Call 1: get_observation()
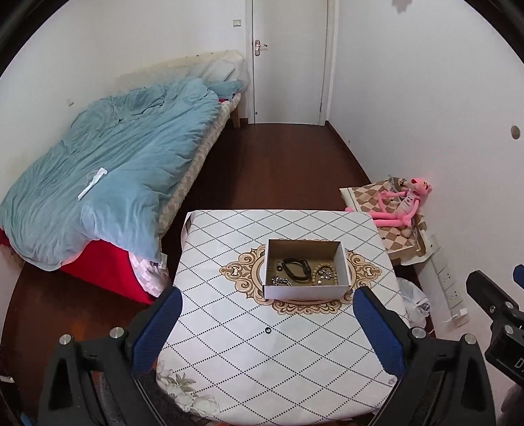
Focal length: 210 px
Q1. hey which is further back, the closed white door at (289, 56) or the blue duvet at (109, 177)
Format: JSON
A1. {"result": "closed white door"}

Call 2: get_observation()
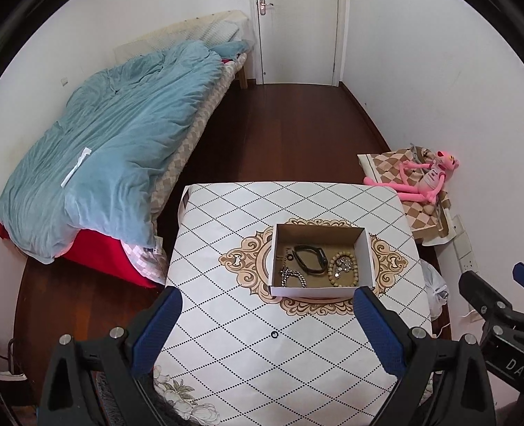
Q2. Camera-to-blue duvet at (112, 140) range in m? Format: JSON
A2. {"result_m": 0.476}

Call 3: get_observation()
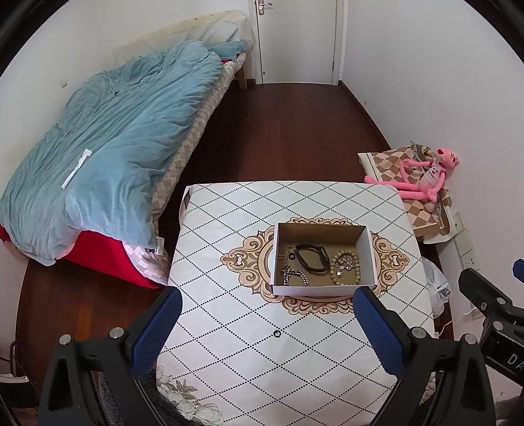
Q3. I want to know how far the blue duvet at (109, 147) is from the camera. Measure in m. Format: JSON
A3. {"result_m": 0.458}

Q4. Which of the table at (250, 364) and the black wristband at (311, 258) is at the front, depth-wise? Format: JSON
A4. {"result": "table"}

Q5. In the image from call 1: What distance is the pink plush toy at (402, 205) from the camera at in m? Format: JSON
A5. {"result_m": 0.879}

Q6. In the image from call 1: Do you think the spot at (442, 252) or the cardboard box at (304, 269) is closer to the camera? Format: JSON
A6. {"result": "cardboard box at (304, 269)"}

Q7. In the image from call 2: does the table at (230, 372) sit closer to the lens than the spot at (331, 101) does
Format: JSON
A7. {"result": true}

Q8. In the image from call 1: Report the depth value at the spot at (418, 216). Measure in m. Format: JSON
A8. {"result_m": 0.838}

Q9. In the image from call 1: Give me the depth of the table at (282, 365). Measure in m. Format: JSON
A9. {"result_m": 0.340}

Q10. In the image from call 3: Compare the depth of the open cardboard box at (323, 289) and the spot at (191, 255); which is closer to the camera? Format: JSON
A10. {"result": "open cardboard box at (323, 289)"}

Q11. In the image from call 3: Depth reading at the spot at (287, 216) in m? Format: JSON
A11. {"result_m": 0.490}

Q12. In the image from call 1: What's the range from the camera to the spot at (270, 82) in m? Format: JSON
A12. {"result_m": 2.098}

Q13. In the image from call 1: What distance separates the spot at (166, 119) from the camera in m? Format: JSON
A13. {"result_m": 1.041}

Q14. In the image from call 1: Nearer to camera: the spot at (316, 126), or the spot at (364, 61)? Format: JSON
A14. {"result": "spot at (364, 61)"}

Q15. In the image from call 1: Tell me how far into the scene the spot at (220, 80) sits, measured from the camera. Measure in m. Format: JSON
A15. {"result_m": 1.894}

